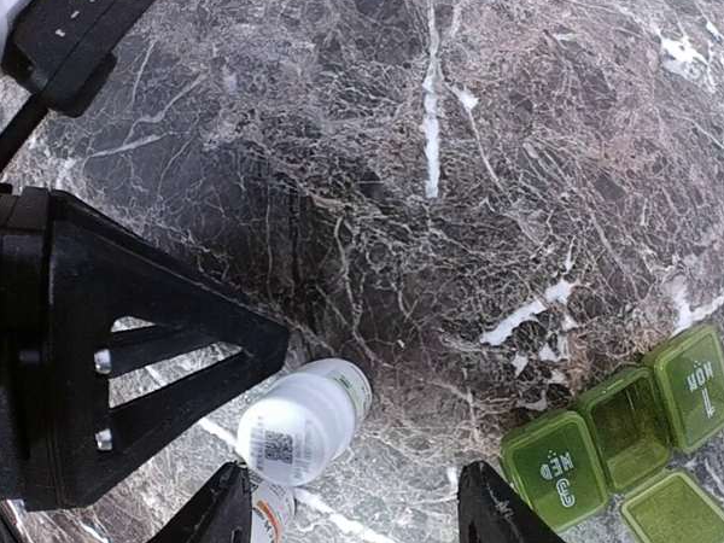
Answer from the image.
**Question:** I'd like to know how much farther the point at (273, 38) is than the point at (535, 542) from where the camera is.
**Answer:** 10.0 centimetres

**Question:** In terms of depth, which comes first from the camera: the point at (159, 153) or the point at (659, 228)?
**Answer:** the point at (659, 228)

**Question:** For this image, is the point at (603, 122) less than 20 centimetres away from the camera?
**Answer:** yes

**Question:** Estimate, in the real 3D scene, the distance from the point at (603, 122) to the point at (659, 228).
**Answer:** 4.7 centimetres

